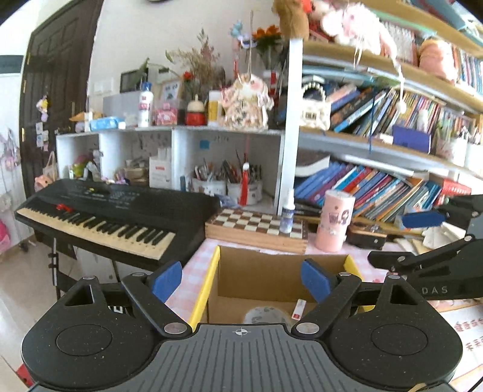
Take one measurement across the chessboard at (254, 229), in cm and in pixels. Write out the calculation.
Physical span ≈ 27.2 cm
Edges: (207, 221), (307, 238)
Span in the image = √((307 − 207)² + (238 − 221)²) = 101 px
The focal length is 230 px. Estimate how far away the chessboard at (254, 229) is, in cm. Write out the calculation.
Distance from the camera = focal length × physical span ÷ span in the image = 230 × 27.2 ÷ 101 = 61.9 cm
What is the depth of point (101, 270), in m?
1.032
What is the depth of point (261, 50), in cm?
71.0
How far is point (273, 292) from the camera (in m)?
0.387
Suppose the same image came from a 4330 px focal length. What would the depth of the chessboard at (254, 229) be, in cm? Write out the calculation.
Distance from the camera = focal length × physical span ÷ span in the image = 4330 × 27.2 ÷ 101 = 1166.1 cm
